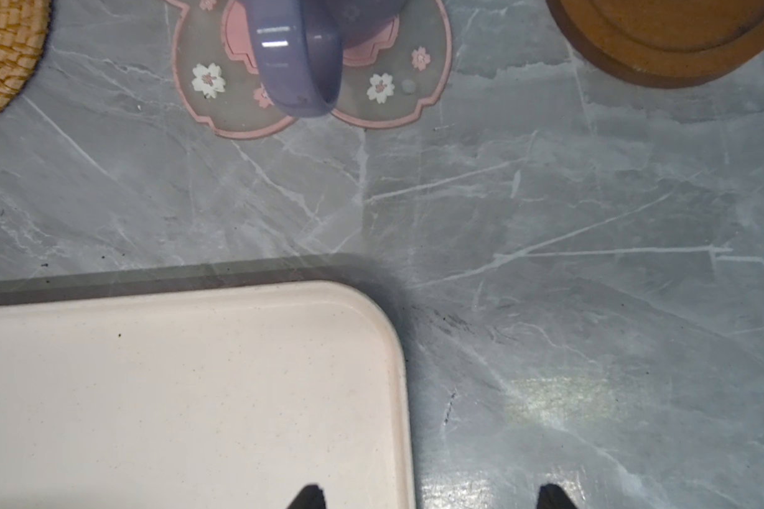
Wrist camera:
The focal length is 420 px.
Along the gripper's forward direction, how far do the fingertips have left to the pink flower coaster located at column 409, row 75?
13.3 cm ahead.
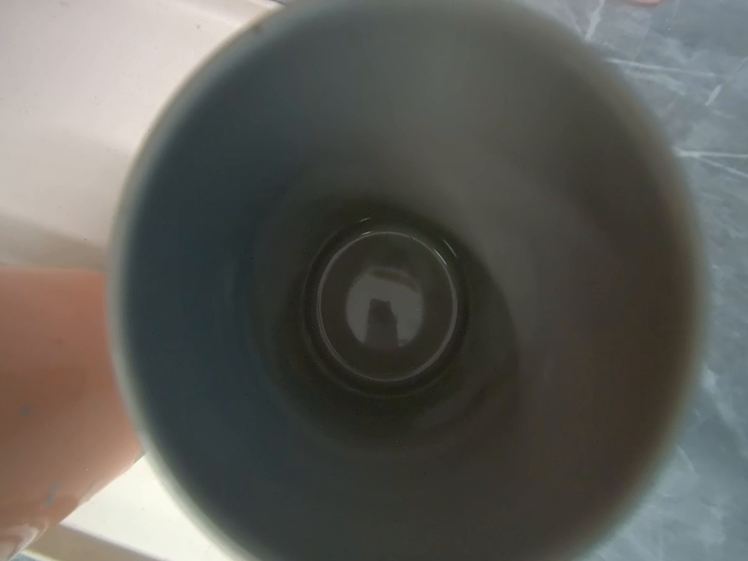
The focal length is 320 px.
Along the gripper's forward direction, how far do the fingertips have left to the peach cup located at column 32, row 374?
0.7 cm ahead.
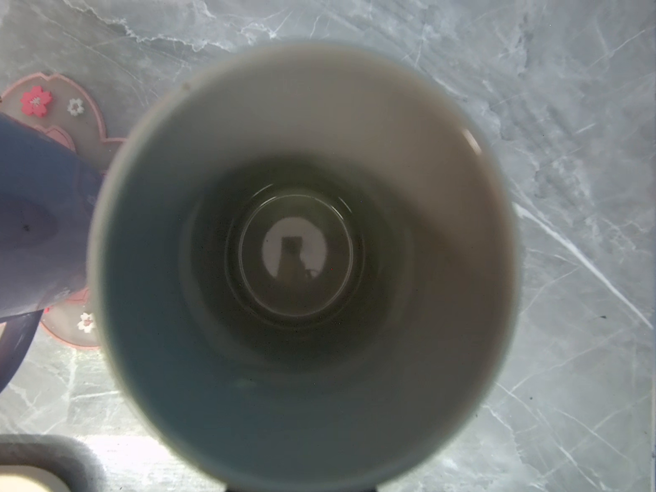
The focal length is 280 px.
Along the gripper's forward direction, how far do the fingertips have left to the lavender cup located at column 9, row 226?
2.4 cm ahead.
